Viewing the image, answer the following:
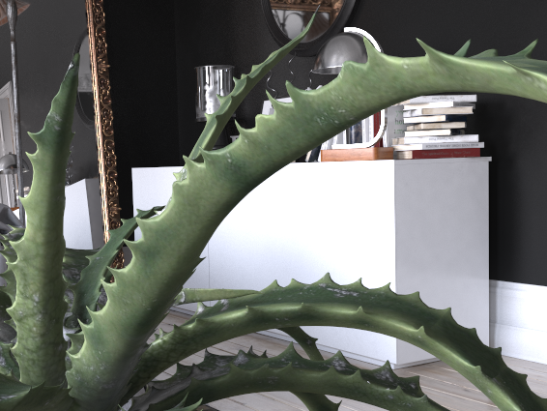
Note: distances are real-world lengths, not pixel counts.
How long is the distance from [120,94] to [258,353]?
105 inches

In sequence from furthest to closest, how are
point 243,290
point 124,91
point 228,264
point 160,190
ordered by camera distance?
1. point 124,91
2. point 160,190
3. point 228,264
4. point 243,290

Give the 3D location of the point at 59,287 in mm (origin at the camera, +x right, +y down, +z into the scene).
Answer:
(-76, 29, 300)

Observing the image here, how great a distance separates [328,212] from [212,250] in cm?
104

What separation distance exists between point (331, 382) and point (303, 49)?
15.4ft

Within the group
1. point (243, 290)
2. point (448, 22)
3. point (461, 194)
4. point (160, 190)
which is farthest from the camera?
point (160, 190)

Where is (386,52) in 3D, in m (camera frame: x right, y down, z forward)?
(0.57, -0.78, 4.49)

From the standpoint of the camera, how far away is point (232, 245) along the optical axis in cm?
455

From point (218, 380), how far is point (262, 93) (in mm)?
5107

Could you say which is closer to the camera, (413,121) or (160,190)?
(413,121)

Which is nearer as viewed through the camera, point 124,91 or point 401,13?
point 401,13

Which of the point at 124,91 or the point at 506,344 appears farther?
the point at 124,91

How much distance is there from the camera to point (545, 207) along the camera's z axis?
375cm

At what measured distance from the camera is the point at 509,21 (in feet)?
12.7

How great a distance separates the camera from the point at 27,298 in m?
0.30

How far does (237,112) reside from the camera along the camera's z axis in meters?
5.63

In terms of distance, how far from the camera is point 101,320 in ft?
0.88

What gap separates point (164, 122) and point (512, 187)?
3.01 meters

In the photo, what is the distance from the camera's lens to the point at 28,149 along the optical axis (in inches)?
216

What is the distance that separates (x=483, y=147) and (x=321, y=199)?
73cm

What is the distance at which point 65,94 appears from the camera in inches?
9.7

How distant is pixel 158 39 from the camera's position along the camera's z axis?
6.17m

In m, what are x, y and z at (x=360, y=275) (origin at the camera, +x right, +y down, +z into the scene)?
(0.37, 0.30, 3.73)
